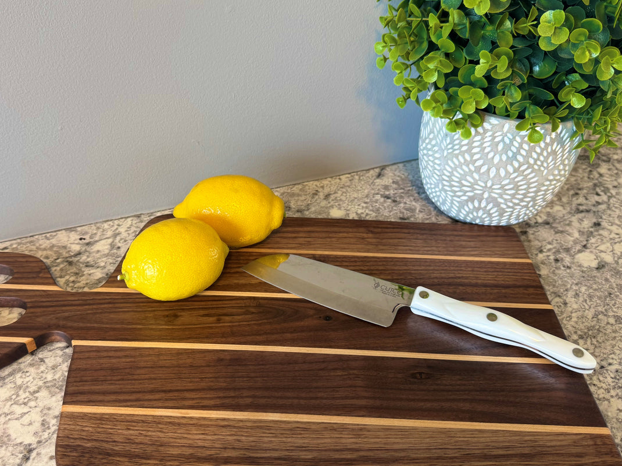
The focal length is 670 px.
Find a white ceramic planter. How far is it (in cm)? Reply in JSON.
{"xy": [494, 169], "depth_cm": 51.5}
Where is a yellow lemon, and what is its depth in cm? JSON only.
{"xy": [234, 208], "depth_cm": 51.7}
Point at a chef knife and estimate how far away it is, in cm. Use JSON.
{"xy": [418, 299], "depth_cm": 47.1}
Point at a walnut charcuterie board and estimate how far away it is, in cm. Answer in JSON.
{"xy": [310, 383], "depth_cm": 43.6}
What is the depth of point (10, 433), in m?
0.43
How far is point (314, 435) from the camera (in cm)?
40.8
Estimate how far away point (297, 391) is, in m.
0.43
